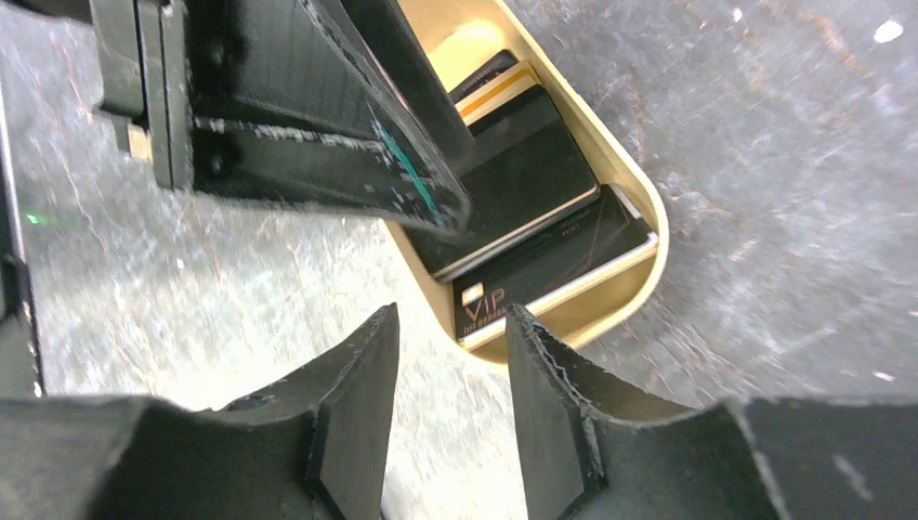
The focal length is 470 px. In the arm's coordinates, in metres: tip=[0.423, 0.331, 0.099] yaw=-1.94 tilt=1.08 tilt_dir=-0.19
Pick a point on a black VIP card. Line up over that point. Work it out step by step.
Black VIP card: pixel (591, 243)
Spot straight below the gripper: (487, 319)
Gap right in the picture ~ 0.042 m
Gap up in the picture ~ 0.030 m
Picture right, in the arm's axes = (cos(yaw), sin(yaw)) = (cos(-1.94), sin(-1.94)) = (-0.361, -0.933)
Picture up, in the arm's axes = (-sin(yaw), cos(yaw)) = (0.933, -0.361)
Move = gap right * picture right + gap up * picture up = 0.042 * (-0.361, -0.933) + 0.030 * (0.933, -0.361) = (0.013, -0.050) m
Target = tip + move = (0.423, 0.331) + (0.013, -0.050) = (0.436, 0.281) m
Distance to move = sqrt(0.013**2 + (-0.050)**2) = 0.052 m
Lined up before the move (within 0.02 m)? 0.052 >= 0.02, so no
